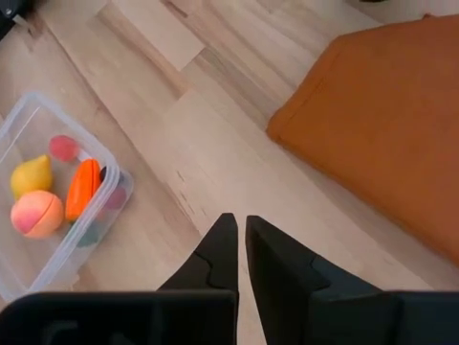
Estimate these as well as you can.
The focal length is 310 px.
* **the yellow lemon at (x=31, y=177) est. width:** 5 centimetres
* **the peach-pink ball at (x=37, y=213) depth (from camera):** 33 centimetres
